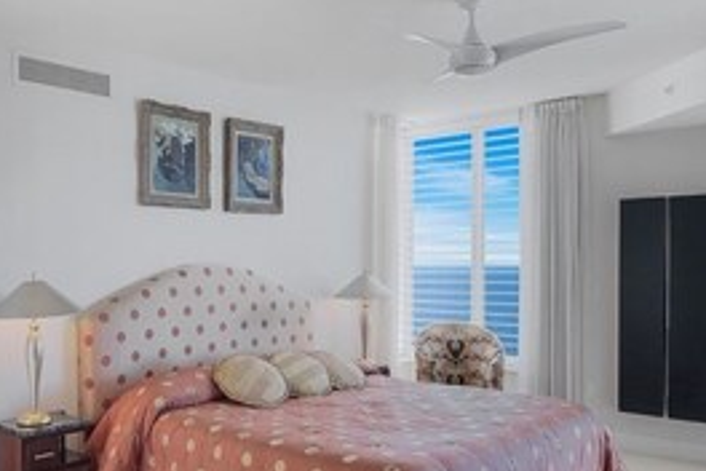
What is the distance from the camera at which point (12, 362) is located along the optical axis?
3.52 meters

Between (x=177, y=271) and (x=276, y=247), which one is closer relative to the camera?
(x=177, y=271)

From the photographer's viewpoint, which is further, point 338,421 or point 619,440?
point 619,440

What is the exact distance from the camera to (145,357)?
410cm

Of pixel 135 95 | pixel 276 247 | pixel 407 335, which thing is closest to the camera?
pixel 135 95

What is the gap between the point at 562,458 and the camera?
3.67 metres

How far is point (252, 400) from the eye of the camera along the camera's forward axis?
3854 mm

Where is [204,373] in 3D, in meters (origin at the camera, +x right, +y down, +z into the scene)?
(-0.92, 0.84, 4.04)

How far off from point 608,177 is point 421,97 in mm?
1584

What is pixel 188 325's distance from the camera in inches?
174

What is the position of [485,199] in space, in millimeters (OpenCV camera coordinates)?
(1090, -291, 6368)

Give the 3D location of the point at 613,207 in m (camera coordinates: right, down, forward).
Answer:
(1.96, -0.19, 5.82)

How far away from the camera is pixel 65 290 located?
384 centimetres

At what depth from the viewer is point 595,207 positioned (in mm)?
5861

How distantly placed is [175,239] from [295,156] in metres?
1.43

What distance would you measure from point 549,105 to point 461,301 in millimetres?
1783

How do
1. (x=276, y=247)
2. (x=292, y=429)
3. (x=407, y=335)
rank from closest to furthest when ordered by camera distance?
(x=292, y=429), (x=276, y=247), (x=407, y=335)

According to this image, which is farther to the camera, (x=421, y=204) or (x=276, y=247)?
(x=421, y=204)

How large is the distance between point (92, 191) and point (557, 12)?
8.98ft

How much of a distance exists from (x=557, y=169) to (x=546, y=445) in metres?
2.86

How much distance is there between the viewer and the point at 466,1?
3.47 m

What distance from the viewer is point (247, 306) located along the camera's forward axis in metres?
4.90

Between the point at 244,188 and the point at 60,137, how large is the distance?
1.53m
